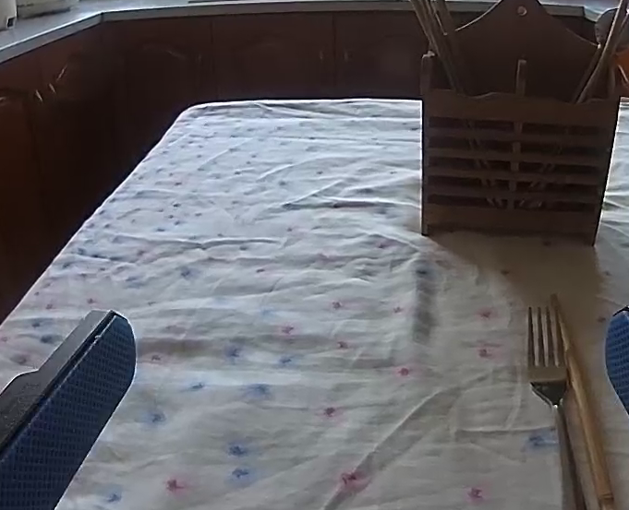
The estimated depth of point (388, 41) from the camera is 148cm.
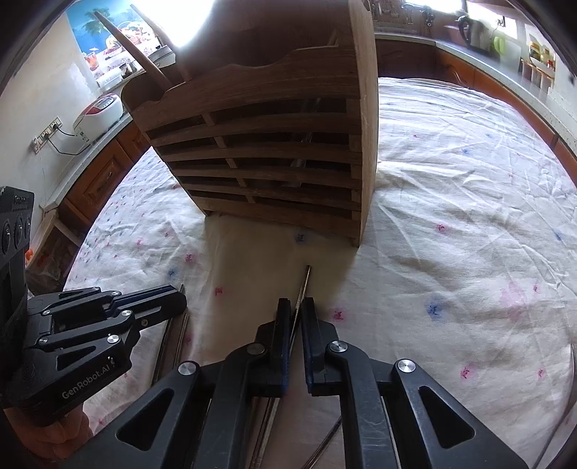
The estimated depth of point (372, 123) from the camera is 9cm.
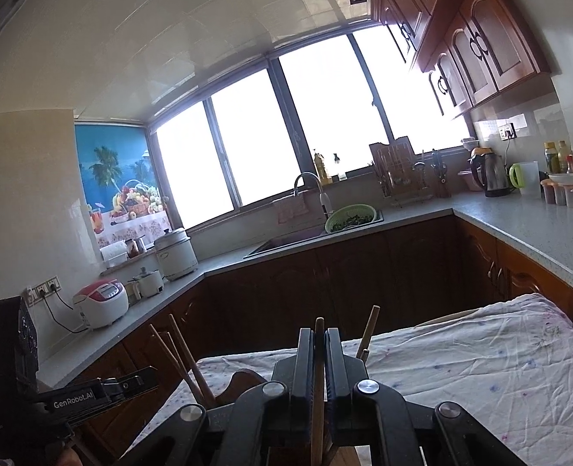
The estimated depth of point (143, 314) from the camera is 109cm.
